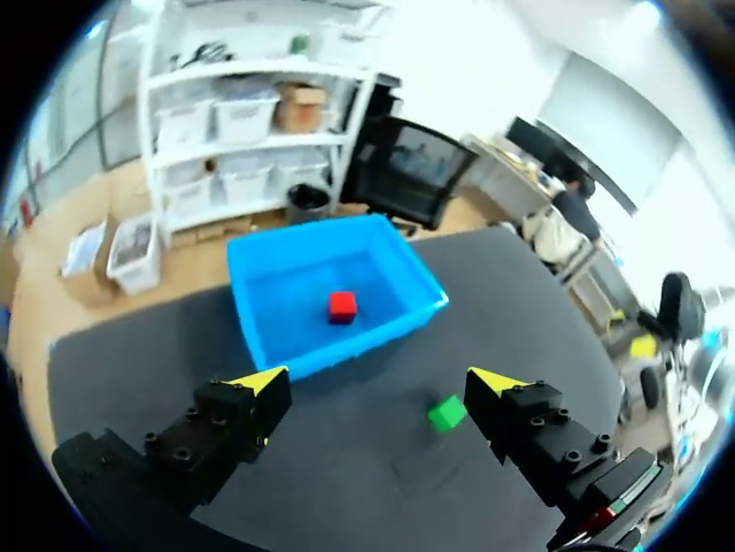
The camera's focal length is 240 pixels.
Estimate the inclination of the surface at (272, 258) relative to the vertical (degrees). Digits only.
4

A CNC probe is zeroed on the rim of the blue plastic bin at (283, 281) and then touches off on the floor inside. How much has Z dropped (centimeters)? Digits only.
7.0

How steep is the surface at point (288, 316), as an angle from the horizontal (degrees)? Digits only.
2

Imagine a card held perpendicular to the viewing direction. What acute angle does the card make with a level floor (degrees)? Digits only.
44

